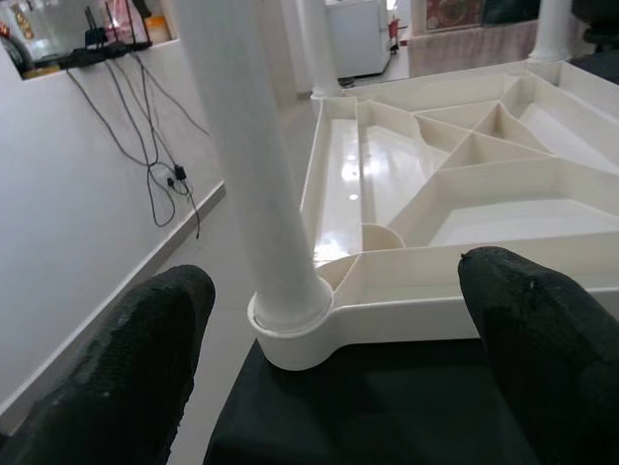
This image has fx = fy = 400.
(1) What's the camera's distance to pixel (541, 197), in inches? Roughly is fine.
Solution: approximately 13 in
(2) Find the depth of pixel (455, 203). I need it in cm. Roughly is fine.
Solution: approximately 34 cm
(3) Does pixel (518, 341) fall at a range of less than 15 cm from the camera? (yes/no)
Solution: yes
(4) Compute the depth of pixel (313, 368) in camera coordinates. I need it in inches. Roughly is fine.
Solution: approximately 9 in
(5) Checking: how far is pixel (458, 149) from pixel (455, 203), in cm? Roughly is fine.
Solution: approximately 6 cm
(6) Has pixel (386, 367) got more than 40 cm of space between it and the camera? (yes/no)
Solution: no
